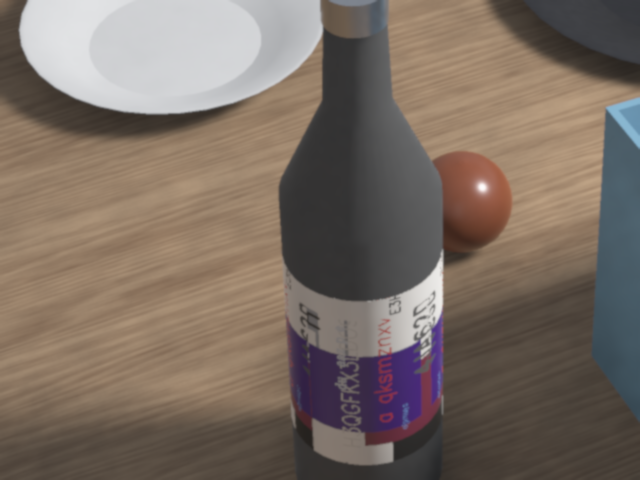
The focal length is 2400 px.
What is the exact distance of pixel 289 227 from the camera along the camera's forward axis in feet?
3.61

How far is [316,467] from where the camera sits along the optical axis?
3.919ft

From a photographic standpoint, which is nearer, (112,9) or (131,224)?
(131,224)

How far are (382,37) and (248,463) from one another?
0.947 feet

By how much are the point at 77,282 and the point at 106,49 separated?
21.0 cm

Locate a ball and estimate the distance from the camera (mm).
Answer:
(472, 200), 1313 mm

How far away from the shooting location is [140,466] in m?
1.24

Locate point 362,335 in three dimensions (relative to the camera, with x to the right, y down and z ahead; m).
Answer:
(0.020, 0.045, 1.120)

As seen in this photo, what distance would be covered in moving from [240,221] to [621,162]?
282mm

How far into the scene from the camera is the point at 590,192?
1387mm

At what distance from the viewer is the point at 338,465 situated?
1.18 m

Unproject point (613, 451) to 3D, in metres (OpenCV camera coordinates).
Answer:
(0.151, 0.109, 1.234)

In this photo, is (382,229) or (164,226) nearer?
(382,229)

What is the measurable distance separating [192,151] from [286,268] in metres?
0.32

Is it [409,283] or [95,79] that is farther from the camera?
[95,79]

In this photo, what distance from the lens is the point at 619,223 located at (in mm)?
1199

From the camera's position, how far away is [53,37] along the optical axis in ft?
4.90

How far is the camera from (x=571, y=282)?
133.0 cm
